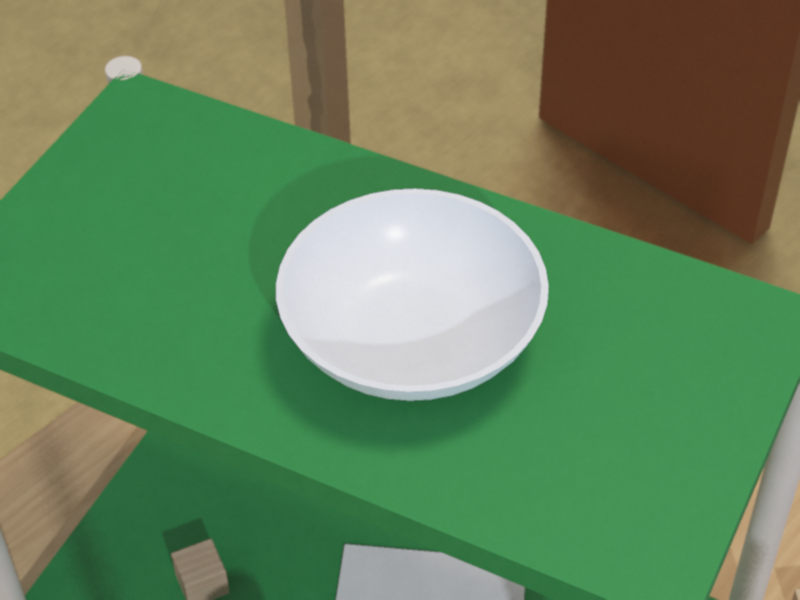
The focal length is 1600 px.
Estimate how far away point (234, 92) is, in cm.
241.3
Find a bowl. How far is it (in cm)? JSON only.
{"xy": [412, 293], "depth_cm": 73.5}
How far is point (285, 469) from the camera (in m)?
0.677
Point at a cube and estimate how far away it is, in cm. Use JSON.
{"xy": [200, 572], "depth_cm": 92.8}
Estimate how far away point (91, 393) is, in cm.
70.9
